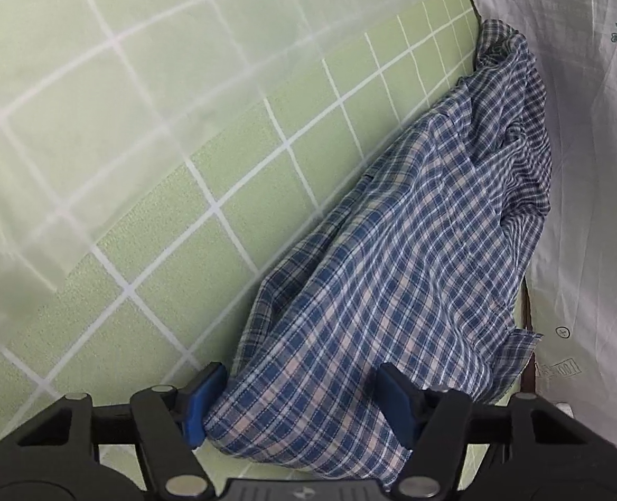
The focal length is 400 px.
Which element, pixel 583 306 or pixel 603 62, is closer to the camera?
pixel 603 62

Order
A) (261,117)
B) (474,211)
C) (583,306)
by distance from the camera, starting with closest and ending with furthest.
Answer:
(261,117)
(474,211)
(583,306)

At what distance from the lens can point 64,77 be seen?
10.4cm

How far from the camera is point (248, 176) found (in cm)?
16.5

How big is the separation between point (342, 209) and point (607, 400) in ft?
2.328

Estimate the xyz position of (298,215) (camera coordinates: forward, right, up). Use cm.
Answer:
(18.9, -0.5, 1.7)

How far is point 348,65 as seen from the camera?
0.664 ft

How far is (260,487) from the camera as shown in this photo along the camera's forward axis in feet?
0.191

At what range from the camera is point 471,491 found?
0.054 metres

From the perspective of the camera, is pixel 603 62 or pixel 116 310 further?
pixel 603 62

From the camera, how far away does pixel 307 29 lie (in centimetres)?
17.7

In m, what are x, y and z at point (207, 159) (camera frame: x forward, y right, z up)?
(0.150, -0.039, 0.036)

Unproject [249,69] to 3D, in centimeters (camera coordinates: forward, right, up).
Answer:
(15.7, -2.5, 7.8)

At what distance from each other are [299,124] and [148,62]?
0.260 ft

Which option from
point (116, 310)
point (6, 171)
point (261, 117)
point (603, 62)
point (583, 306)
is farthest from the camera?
point (583, 306)

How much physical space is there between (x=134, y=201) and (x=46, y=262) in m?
0.038

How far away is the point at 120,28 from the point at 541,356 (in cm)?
76.0

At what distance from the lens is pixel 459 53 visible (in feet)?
1.010

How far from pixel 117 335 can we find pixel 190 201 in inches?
2.26

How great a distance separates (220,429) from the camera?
117mm

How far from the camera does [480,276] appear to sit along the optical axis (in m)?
0.253

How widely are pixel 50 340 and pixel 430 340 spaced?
0.175 m

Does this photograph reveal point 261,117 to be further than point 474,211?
No
